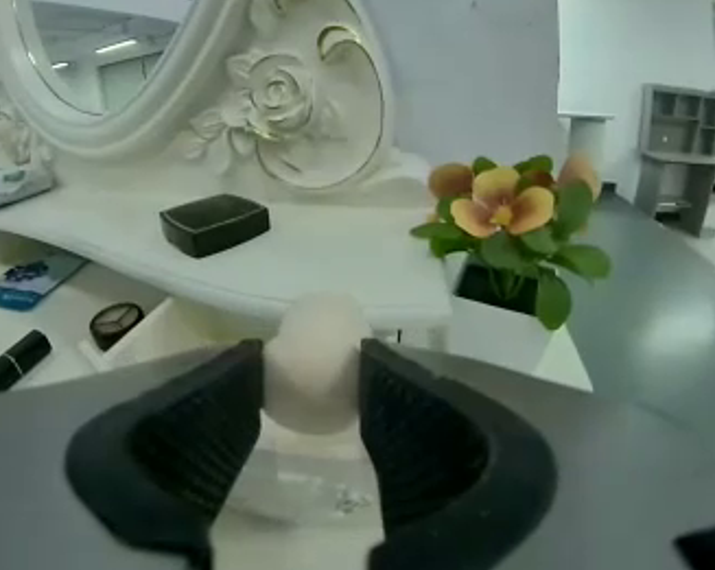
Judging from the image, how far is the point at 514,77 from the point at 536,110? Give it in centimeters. 3.4 cm.
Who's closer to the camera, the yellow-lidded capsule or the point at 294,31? No yellow-lidded capsule in view.
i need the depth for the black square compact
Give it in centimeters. 20.6 cm.
